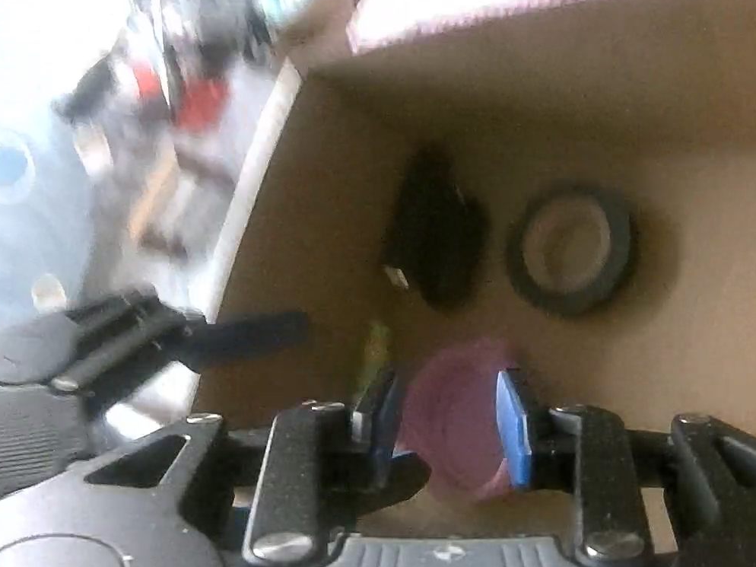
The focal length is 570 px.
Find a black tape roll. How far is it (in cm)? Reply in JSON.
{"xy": [570, 254], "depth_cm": 25.7}
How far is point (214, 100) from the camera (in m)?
1.663
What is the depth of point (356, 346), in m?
0.310
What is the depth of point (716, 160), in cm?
23.7
